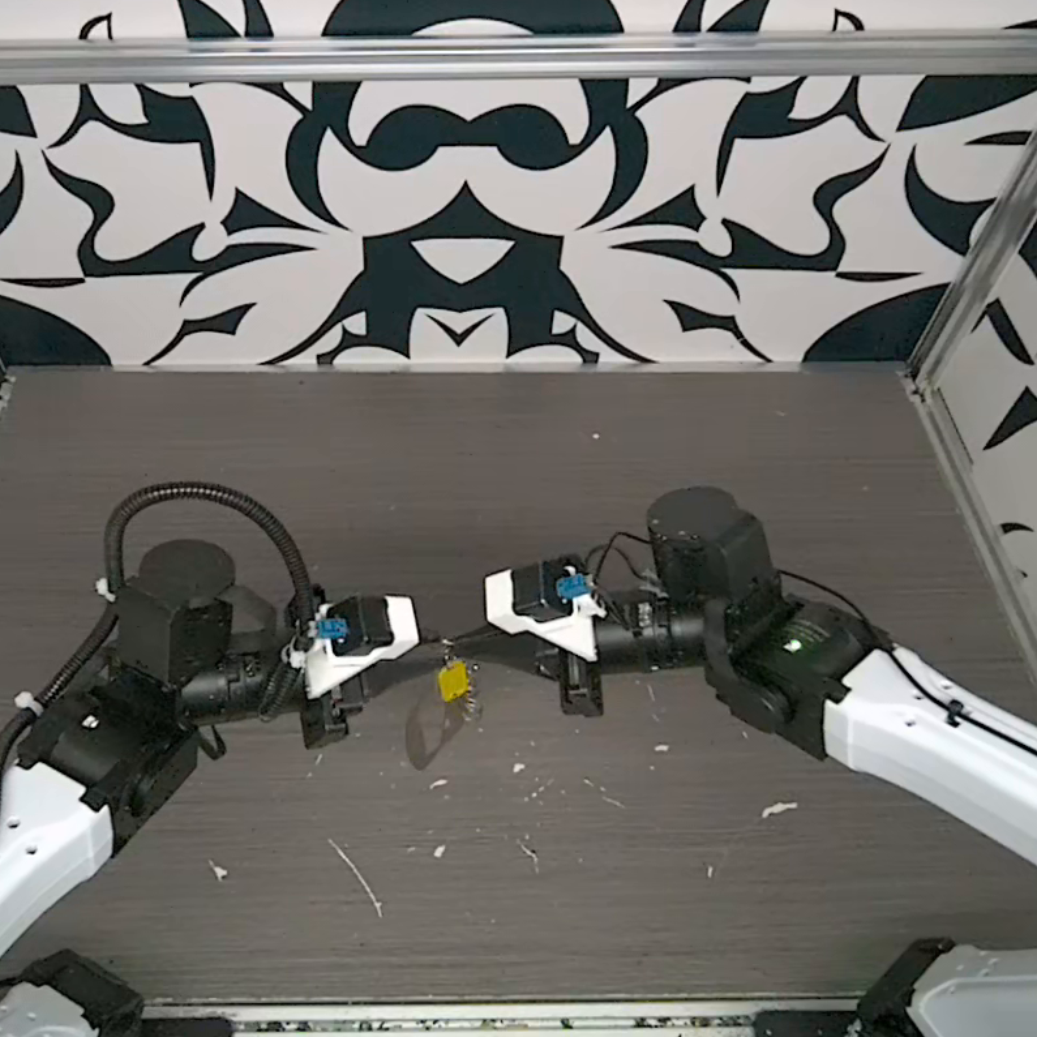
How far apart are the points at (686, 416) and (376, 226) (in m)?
0.445
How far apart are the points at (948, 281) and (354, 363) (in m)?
0.722
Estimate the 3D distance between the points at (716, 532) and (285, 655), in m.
0.281
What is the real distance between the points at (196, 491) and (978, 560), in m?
0.915
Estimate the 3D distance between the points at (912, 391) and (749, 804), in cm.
62.8
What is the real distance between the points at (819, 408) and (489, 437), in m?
0.420
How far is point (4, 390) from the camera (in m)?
1.244
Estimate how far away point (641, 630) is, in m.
0.649
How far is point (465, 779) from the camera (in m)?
0.902
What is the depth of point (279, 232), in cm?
113.0
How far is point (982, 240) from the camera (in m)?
1.121
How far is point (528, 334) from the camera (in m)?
1.239
